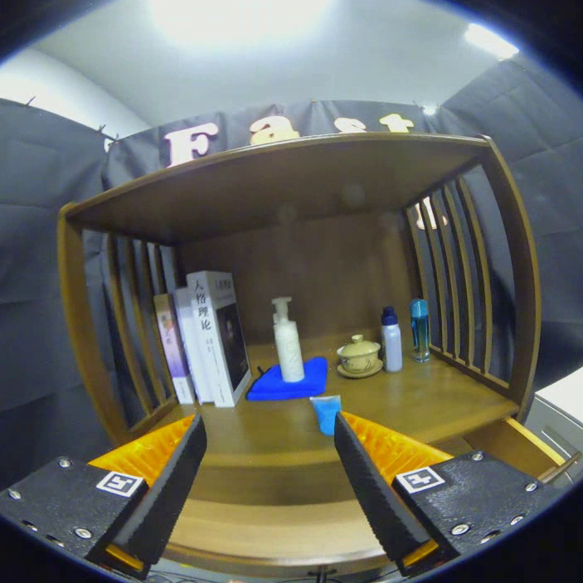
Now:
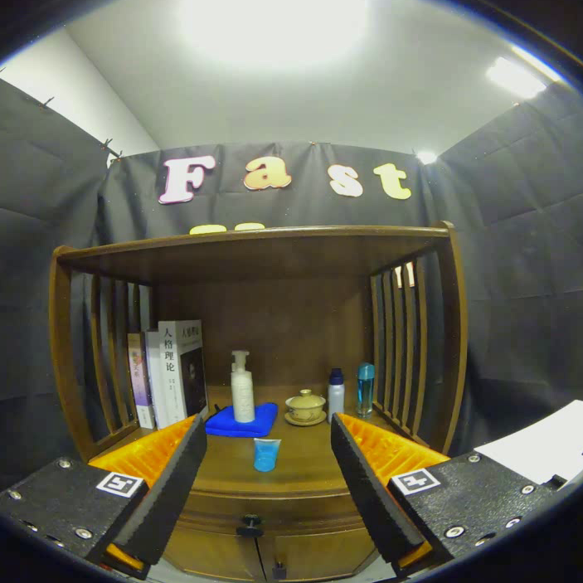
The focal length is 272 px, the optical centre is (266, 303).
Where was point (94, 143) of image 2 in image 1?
[87, 130]
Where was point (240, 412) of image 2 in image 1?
[289, 370]
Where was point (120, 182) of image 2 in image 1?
[122, 162]
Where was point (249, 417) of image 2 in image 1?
[298, 375]
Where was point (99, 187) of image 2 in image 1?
[101, 170]
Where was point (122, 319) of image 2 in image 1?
[145, 282]
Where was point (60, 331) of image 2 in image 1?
[72, 293]
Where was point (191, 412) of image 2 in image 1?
[233, 377]
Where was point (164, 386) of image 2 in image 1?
[201, 349]
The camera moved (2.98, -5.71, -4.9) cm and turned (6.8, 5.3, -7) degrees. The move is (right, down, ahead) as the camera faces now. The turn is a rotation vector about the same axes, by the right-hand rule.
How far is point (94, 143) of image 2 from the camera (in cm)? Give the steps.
In image 1: (87, 130)
Lens distortion: too large to triangulate
Depth by eye ≈ 97.0 cm
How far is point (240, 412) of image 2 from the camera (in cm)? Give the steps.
In image 1: (289, 370)
Lens distortion: too large to triangulate
Depth by eye ≈ 51.0 cm
